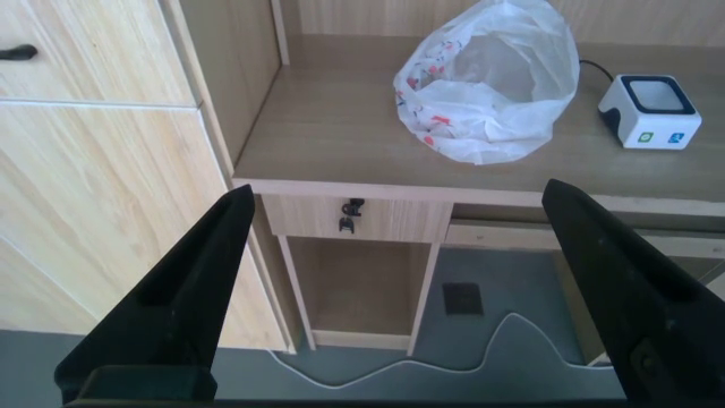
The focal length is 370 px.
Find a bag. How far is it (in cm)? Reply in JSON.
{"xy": [494, 120], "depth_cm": 49.5}
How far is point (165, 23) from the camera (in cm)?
35.8
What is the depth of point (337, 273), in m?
1.026
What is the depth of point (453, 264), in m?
1.173
